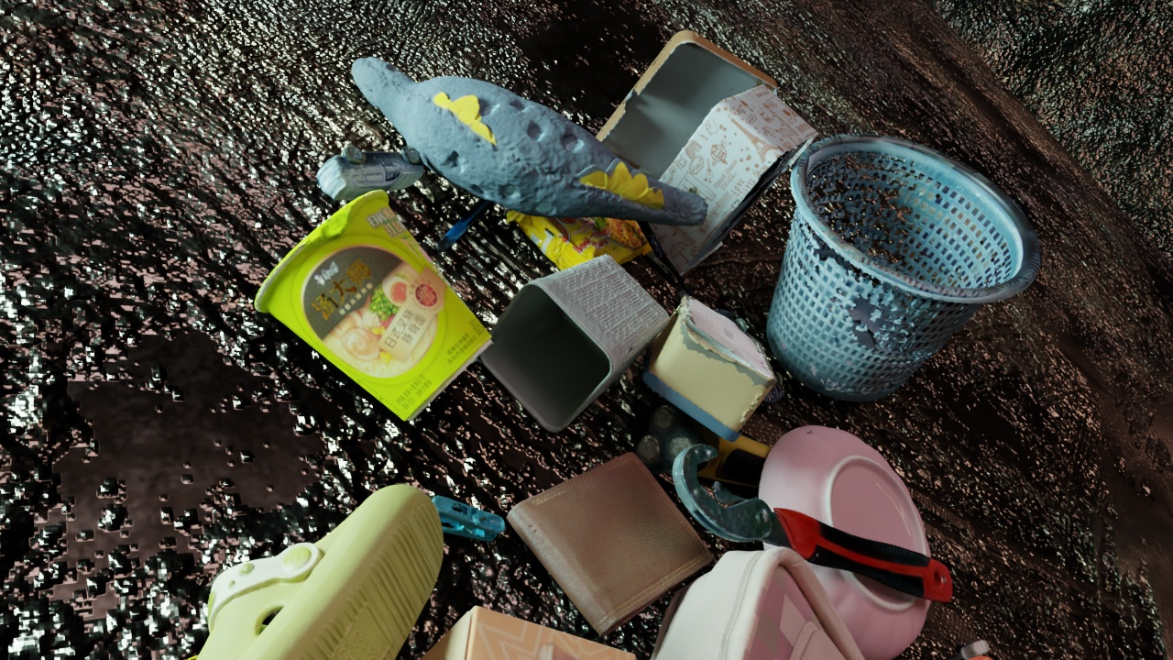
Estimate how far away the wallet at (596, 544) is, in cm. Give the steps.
Endpoints: (565, 480), (655, 600)
Physical span ~ 10.3 cm
Span in the image = sqrt((655 - 565)**2 + (600 - 480)**2) = 150 px
Focal length ~ 840 px
Distance from the camera = focal length * physical span / span in the image = 840 * 10.3 / 150 = 57.7 cm
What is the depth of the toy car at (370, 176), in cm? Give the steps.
Endpoints: (316, 179), (419, 157)
Physical span ~ 8.5 cm
Span in the image = sqrt((419 - 316)**2 + (179 - 157)**2) = 105 px
Distance from the camera = focal length * physical span / span in the image = 840 * 8.5 / 105 = 68.0 cm
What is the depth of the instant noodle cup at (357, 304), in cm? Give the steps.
Endpoints: (306, 236), (448, 384)
Physical span ~ 13.5 cm
Span in the image = sqrt((448 - 306)**2 + (384 - 236)**2) = 205 px
Distance from the camera = focal length * physical span / span in the image = 840 * 13.5 / 205 = 55.3 cm
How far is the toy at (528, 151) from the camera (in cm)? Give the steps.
Endpoints: (350, 72), (705, 221)
Physical span ~ 33.0 cm
Span in the image = sqrt((705 - 350)**2 + (221 - 72)**2) = 385 px
Distance from the camera = focal length * physical span / span in the image = 840 * 33.0 / 385 = 72.0 cm
